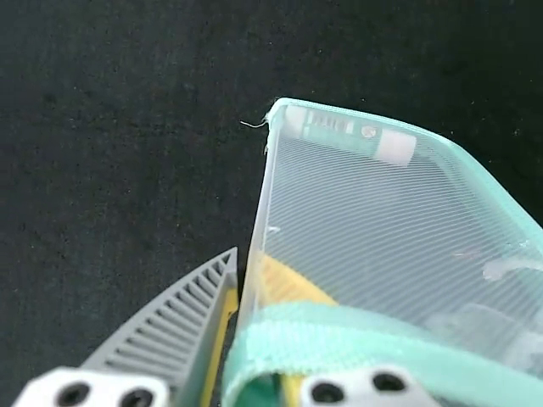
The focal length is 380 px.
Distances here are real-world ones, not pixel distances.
Work out how far the spot at pixel [278, 62] is from the spot at pixel [525, 21]. Reply in plain English.
That's roughly 0.149 meters.

From the camera, how far is the spot at pixel [162, 27]? Reply in plain English.
The depth is 0.230 meters.

Not the pixel distance, the real one: how far is the spot at pixel [35, 258] from the spot at pixel [50, 108]? Reply in plain English.
It's about 0.094 meters.

Calculate the distance from the spot at pixel [504, 54] to the spot at pixel [30, 289]. Reply in plain English.
Estimated: 0.327 meters.

What distance is the spot at pixel [30, 289] from the camera at? Reply in plain English.
I'd estimate 0.249 meters.

Tell me how far into the scene the spot at pixel [278, 62] sits, measured from the camera. Reply in plain English.
Around 0.231 meters.

Is the spot at pixel [504, 54] more than 0.1 meters from where the picture was taken?
Yes.

